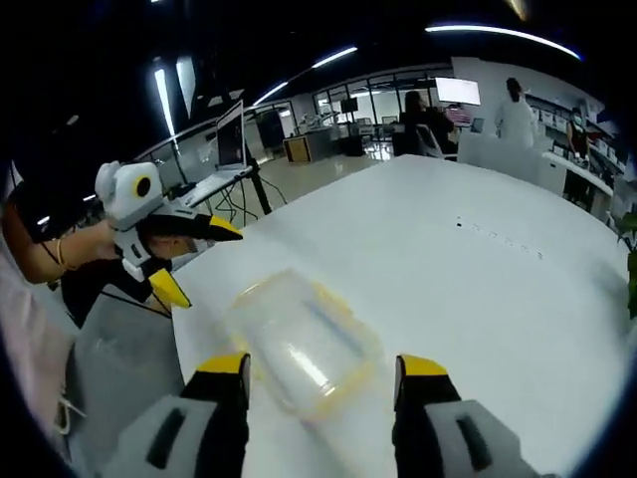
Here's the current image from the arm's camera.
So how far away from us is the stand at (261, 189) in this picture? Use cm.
Approximately 85.5 cm.
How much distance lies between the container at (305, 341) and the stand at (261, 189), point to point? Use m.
Straight line: 0.752 m.
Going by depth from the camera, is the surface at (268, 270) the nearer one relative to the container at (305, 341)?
No.
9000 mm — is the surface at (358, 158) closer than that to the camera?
Yes.
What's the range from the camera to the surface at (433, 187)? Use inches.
I'd estimate 22.5 in.
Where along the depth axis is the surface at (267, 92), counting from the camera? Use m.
4.202 m.
